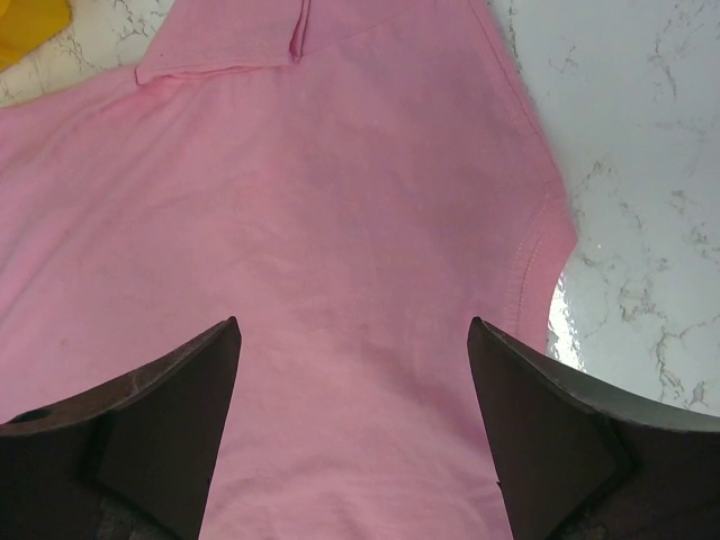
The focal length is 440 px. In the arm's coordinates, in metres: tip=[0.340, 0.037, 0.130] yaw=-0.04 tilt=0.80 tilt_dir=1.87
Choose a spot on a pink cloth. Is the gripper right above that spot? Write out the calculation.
Pink cloth: at (323, 171)
Going straight down, the gripper lands at: (417, 282)
Error right in the picture ~ -0.058 m
Error up in the picture ~ 0.066 m
Picture right, in the arm's axes = (cos(yaw), sin(yaw)) = (cos(-0.04), sin(-0.04)) = (0.999, -0.040)
Picture up, in the arm's axes = (-sin(yaw), cos(yaw)) = (0.040, 0.999)
Move = error right * picture right + error up * picture up = -0.058 * (0.999, -0.040) + 0.066 * (0.040, 0.999) = (-0.055, 0.068) m
New position = tip + move = (0.340, 0.037) + (-0.055, 0.068) = (0.285, 0.105) m
Distance to move = sqrt((-0.055)**2 + 0.068**2) = 0.087 m
Lined up (within 0.02 m)? 0.087 >= 0.02, so no
